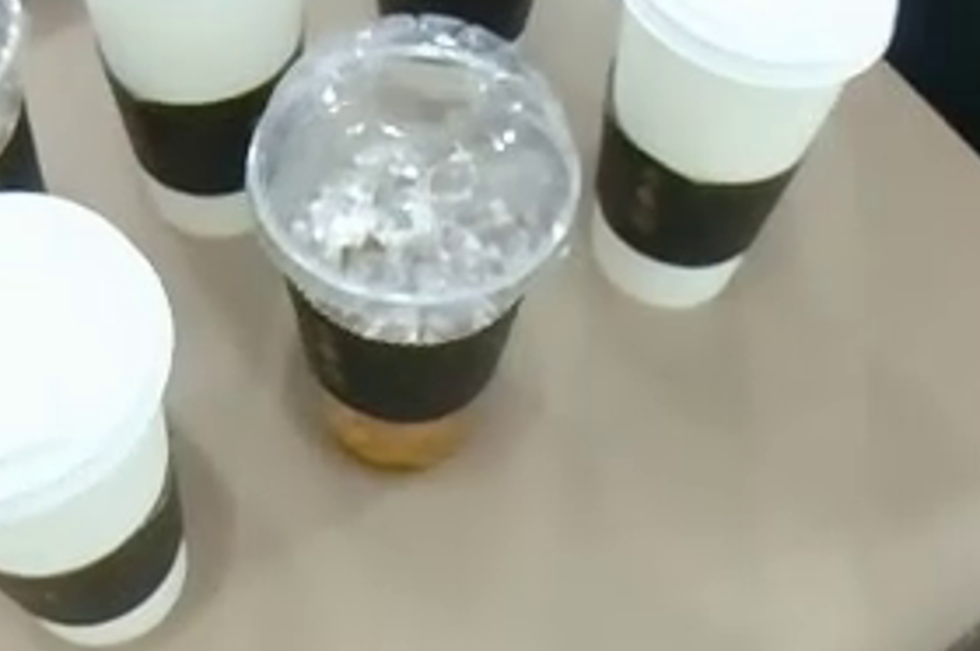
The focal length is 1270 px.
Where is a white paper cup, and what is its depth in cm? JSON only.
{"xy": [1, 341], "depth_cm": 28.9}
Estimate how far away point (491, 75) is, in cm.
32.5
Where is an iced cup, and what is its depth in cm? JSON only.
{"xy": [414, 169], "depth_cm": 31.7}
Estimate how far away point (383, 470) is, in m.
0.46
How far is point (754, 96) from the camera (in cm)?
37.1
